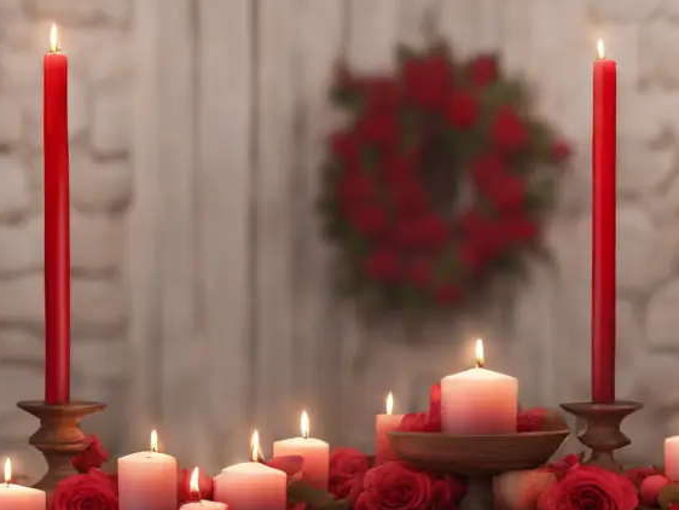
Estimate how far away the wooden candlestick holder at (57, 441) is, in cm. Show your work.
Endpoints: (48, 402), (48, 492)
Physical size ≈ 9.8 cm
Size in pixels = 492 - 402 = 90 px
Focal length ≈ 1510 px
Distance = focal length × physical size / size in pixels = 1510 × 9.8 / 90 = 164.4 cm
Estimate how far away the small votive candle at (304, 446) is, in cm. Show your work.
Endpoints: (273, 443), (327, 489)
Physical size ≈ 7.9 cm
Size in pixels = √((327 - 273)² + (489 - 443)²) = 71 px
Distance = focal length × physical size / size in pixels = 1510 × 7.9 / 71 = 168.0 cm
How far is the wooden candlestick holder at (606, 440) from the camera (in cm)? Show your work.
Endpoints: (560, 406), (641, 406)
Physical size ≈ 8.9 cm
Size in pixels = 641 - 560 = 81 px
Distance = focal length × physical size / size in pixels = 1510 × 8.9 / 81 = 165.9 cm
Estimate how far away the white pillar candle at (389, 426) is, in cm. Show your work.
Endpoints: (389, 391), (385, 462)
Physical size ≈ 8.1 cm
Size in pixels = √((389 - 385)² + (462 - 391)²) = 71 px
Distance = focal length × physical size / size in pixels = 1510 × 8.1 / 71 = 172.3 cm
